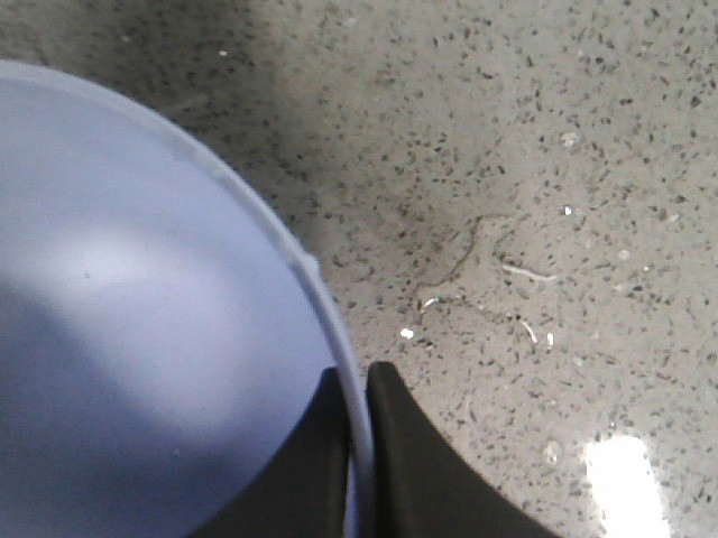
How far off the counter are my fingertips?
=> The drop is 2.3 in.
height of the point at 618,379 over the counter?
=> Its height is 0.0 in.
